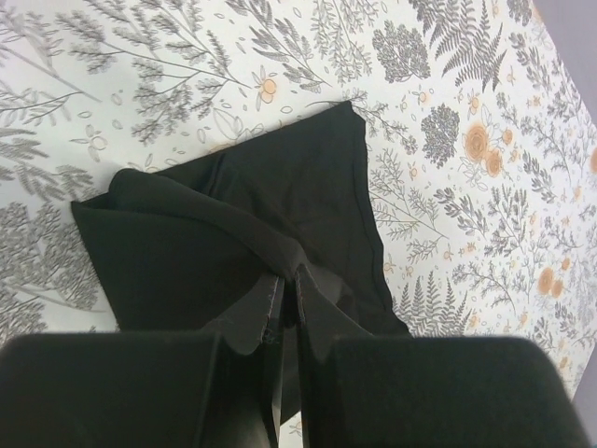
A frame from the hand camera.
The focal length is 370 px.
(1) Estimate how far from the lens the spot at pixel (367, 283) is. Tell me briefly.
Solution: 34.4 cm or so.
(2) Estimate how far from the lens the spot at pixel (380, 61) is. Tell me briefly.
Solution: 32.0 cm or so.
(3) Estimate how far from the lens the spot at pixel (135, 77) is. Tell me briefly.
Solution: 22.9 cm or so.
(4) Estimate how far from the lens the spot at pixel (106, 232) is. Tell me briefly.
Solution: 21.9 cm or so.
